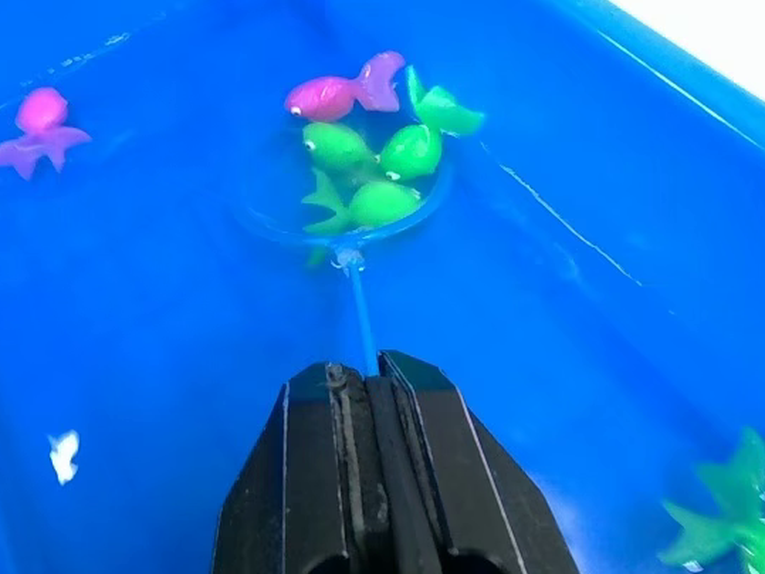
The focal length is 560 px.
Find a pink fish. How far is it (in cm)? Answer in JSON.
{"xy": [338, 91], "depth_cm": 17.9}
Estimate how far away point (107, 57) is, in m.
0.199
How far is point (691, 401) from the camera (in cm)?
13.6
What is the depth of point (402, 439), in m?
0.068
